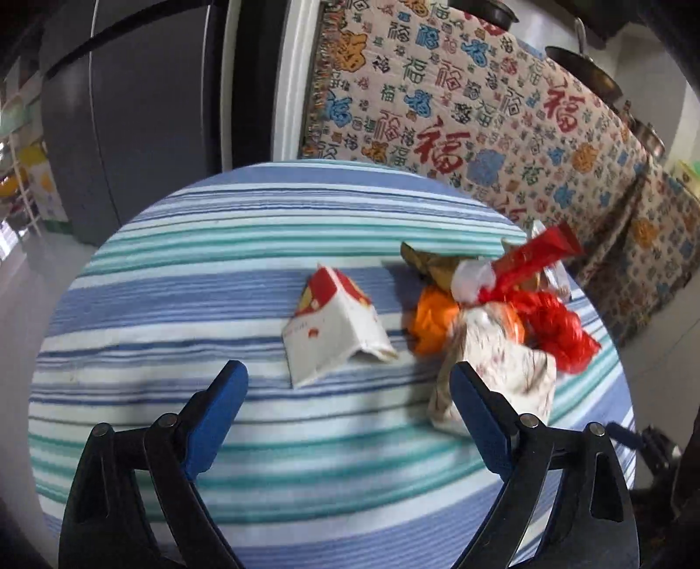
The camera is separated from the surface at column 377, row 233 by 26.8 cm.
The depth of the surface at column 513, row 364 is 13.8 cm.
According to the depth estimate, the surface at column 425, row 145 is 50.8 cm from the camera.
